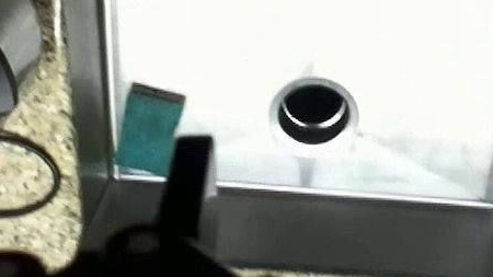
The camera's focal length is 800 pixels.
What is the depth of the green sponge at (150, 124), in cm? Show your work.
Real span ≈ 10.7 cm
Endpoints: (140, 170), (158, 88)
Span in pixels = √((158 − 140)² + (170 − 88)²) = 84 px
Depth = focal length × real span / span in pixels = 800 × 10.7 / 84 = 101.9 cm
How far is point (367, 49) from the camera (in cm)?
94.6
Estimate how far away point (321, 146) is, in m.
1.017
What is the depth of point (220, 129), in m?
1.005
